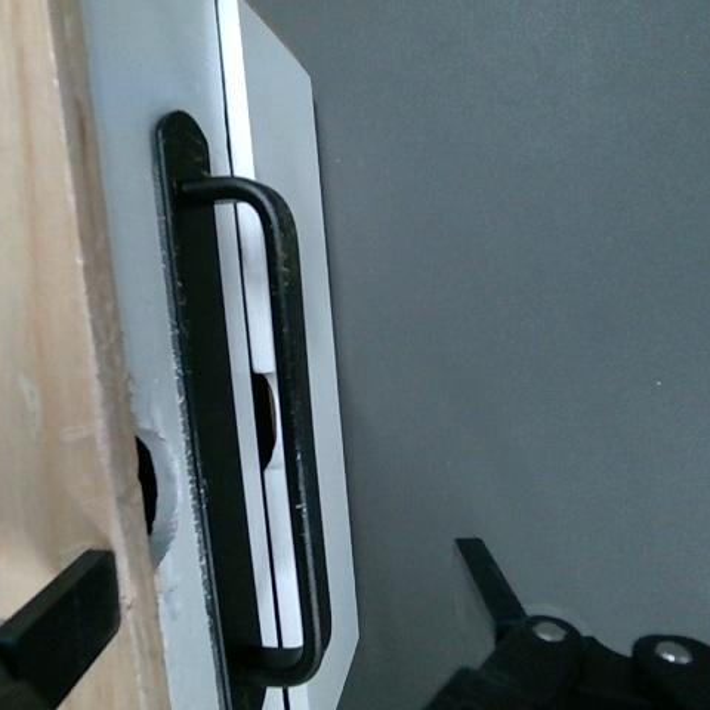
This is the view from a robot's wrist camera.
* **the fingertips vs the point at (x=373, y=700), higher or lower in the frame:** higher
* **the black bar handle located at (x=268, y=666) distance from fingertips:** 2.1 in
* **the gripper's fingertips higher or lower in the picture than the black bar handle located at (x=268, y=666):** higher
